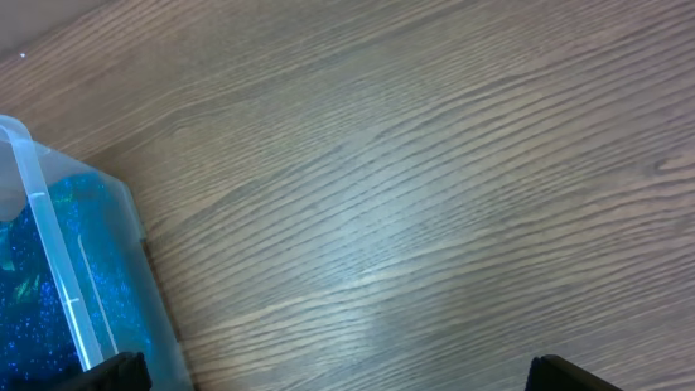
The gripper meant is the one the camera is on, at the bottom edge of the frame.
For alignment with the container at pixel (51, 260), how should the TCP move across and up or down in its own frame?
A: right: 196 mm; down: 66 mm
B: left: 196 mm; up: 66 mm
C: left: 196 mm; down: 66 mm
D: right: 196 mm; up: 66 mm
C

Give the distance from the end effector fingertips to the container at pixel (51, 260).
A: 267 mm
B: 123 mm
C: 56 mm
A

